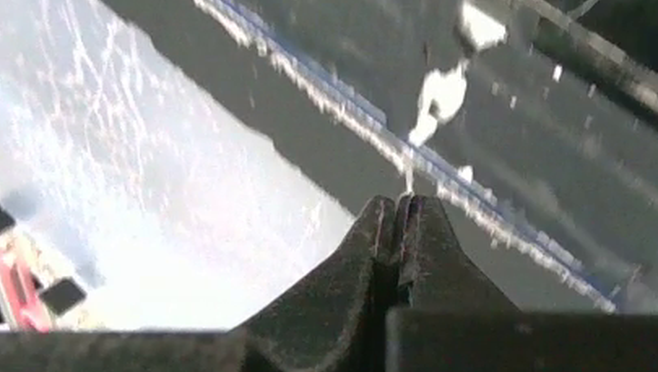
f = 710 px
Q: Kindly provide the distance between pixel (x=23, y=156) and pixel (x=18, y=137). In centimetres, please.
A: About 2.3 cm apart.
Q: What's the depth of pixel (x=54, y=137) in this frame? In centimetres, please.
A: It's roughly 50.5 cm from the lens.
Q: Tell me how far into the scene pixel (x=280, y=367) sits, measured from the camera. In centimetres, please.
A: Roughly 4.4 cm from the viewpoint.
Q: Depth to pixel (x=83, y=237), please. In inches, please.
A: About 22.9 in.
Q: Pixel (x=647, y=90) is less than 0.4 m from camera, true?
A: yes
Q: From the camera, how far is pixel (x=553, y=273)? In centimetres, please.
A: The depth is 23.1 cm.
